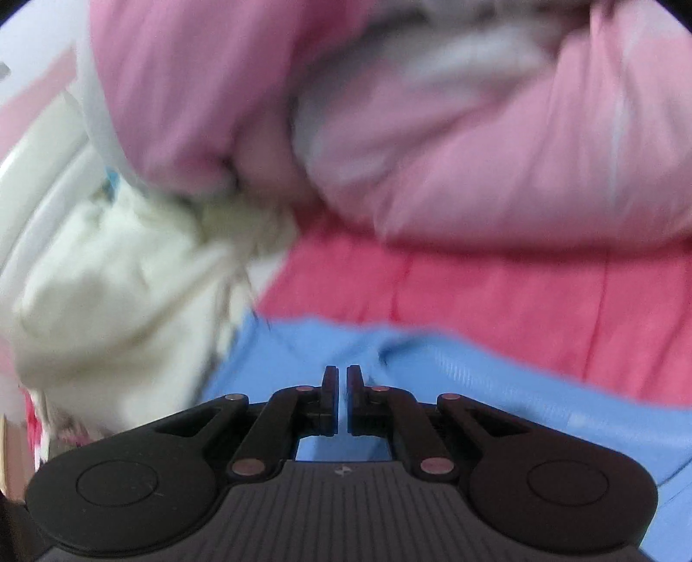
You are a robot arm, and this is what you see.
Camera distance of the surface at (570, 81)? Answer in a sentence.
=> It's 9.9 centimeters away.
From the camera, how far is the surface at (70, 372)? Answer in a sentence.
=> It's roughly 20.3 centimeters from the lens.
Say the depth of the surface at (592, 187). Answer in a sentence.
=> It's about 11.3 centimeters away.
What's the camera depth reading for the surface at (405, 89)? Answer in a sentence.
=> It's roughly 14.5 centimeters from the lens.
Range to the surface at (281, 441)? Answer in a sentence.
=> The surface at (281, 441) sits about 6.7 centimeters away.
